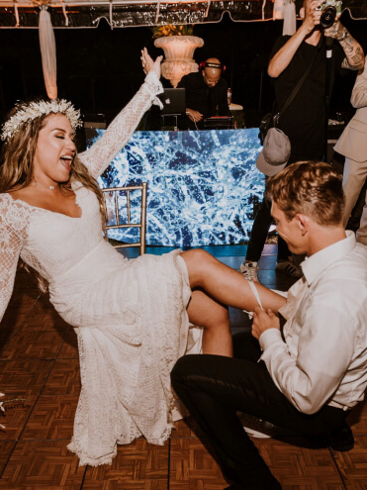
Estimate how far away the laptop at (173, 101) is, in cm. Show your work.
Endpoints: (157, 95), (185, 95)
Real span ≈ 30.7 cm
Apparent span = 185 - 157 = 28 px
Focal length ≈ 470 px
Depth = focal length · real span / apparent span = 470 · 30.7 / 28 = 515.3 cm
